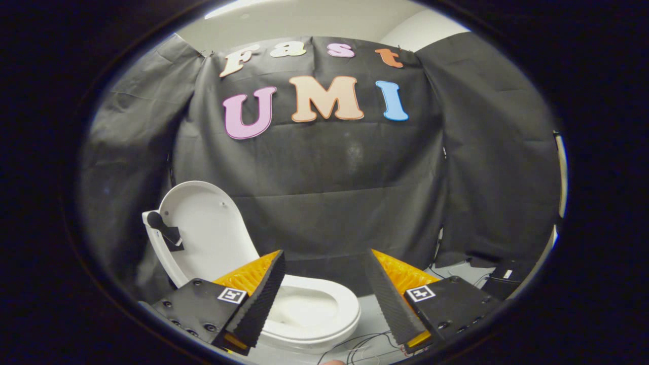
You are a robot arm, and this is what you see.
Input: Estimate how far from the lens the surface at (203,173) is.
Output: 68.0 centimeters
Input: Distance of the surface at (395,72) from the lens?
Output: 74.0 centimeters
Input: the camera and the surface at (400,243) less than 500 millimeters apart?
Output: No
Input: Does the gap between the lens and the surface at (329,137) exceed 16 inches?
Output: Yes
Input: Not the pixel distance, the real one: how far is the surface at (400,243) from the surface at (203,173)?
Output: 113.0 centimeters
